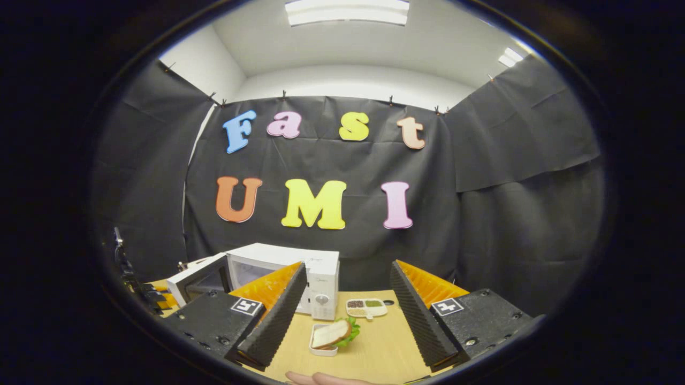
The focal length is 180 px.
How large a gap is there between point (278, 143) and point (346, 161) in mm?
462

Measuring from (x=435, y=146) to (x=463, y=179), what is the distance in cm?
31.8

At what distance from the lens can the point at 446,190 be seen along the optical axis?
0.921m

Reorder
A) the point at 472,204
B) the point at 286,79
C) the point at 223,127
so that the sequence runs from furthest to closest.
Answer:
the point at 286,79, the point at 223,127, the point at 472,204

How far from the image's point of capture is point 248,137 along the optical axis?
97.2 cm

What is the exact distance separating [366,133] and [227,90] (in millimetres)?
2008

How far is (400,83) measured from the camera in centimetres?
146.7

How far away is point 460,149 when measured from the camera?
0.889 metres

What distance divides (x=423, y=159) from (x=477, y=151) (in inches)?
14.32

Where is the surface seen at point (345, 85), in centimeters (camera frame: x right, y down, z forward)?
(0.6, -113.3, 125.0)

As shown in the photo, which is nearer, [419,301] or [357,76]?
[419,301]

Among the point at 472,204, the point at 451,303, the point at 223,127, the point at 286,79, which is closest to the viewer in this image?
the point at 451,303

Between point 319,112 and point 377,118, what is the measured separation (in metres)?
0.399

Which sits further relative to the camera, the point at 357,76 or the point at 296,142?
the point at 357,76

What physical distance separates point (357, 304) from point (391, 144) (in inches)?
39.70

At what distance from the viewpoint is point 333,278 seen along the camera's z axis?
1.537 feet

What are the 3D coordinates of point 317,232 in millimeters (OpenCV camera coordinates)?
(-148, 234, 901)

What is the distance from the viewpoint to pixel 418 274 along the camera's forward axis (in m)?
0.112

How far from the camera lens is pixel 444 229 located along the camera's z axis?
871 mm

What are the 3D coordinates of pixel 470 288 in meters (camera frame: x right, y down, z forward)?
(0.686, 0.580, 0.601)

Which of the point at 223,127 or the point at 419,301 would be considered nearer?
the point at 419,301

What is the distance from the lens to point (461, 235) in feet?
2.673

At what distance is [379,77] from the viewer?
1473 millimetres
